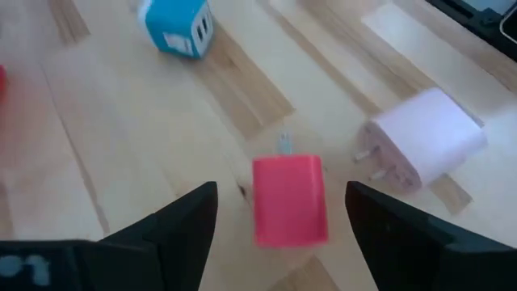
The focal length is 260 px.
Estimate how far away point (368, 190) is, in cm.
9.6
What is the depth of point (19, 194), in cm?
15.5
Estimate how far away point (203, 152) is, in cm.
15.9
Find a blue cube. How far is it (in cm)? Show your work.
Pixel: (175, 29)
Edge pixels: (147, 29), (213, 29)
Span in the image = 213 - 147 = 66 px
True span: about 4.6 cm
Depth = focal length * true span / span in the image = 260 * 4.6 / 66 = 18.1 cm
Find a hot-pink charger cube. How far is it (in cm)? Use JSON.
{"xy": [292, 200], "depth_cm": 11.0}
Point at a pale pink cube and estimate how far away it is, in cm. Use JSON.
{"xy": [424, 145], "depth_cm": 12.5}
